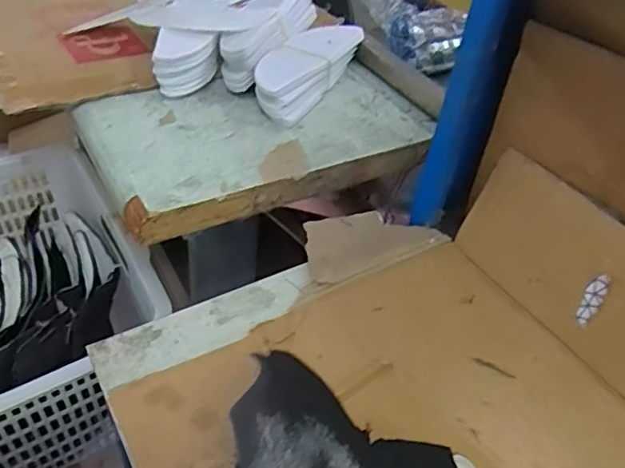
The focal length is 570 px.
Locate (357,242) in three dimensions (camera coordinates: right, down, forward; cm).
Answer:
(4.9, 0.9, 61.9)

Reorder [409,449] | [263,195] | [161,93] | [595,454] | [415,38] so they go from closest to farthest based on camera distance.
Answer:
1. [409,449]
2. [595,454]
3. [263,195]
4. [161,93]
5. [415,38]

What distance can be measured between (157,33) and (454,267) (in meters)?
0.472

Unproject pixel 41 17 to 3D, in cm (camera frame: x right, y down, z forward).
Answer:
(-42.4, -34.0, 89.5)

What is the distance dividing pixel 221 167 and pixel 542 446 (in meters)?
0.419

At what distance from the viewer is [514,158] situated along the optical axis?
582mm

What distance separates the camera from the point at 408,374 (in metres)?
0.509

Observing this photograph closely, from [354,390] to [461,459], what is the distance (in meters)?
0.104

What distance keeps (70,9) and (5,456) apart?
2.184 ft

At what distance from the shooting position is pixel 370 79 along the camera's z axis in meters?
0.832

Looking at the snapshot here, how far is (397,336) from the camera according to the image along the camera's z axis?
1.789ft

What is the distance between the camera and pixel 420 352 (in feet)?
1.752

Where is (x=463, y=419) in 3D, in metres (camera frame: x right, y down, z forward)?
(0.129, 0.159, 0.487)

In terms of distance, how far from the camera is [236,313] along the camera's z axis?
21.97 inches

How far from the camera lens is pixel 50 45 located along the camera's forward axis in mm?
813

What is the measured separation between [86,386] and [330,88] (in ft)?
1.596

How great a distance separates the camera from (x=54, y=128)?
54.95 inches

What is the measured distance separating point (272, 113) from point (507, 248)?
1.044 feet

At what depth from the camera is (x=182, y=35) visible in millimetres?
732

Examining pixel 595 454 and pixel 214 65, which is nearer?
pixel 595 454

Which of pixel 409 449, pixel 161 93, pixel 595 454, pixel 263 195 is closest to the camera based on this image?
pixel 409 449

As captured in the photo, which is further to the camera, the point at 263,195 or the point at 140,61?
the point at 140,61

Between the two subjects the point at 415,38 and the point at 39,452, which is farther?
the point at 415,38
